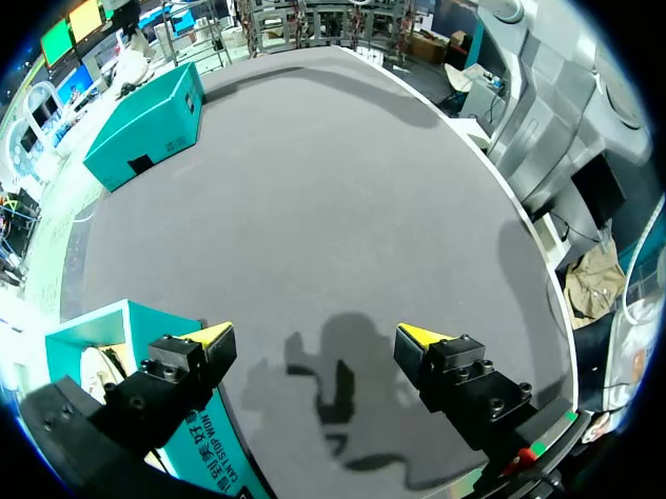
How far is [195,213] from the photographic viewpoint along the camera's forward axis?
0.328 m

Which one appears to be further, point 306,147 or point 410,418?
point 306,147

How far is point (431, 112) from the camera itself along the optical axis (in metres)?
0.473

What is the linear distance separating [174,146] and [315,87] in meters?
0.402

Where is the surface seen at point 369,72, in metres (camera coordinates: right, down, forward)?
(0.129, -0.601, 0.572)

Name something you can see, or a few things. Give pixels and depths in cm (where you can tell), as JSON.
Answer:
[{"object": "dark grey worktop", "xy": [344, 197], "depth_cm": 34.3}, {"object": "pale shoe", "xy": [98, 373]}]

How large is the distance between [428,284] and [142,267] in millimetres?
465

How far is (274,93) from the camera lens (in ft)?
1.608

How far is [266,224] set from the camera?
32.1 cm

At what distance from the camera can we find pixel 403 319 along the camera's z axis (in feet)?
0.885

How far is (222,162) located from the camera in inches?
14.75

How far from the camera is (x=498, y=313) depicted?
27.0cm

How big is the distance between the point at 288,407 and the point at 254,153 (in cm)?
42.7

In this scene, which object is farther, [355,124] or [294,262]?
[355,124]

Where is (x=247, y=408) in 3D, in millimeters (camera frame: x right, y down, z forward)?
(-108, 205, 216)

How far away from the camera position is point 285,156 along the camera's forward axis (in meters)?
0.378

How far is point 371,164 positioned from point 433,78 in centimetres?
316.7

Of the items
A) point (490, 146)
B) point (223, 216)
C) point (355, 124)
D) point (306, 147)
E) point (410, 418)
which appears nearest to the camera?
point (410, 418)
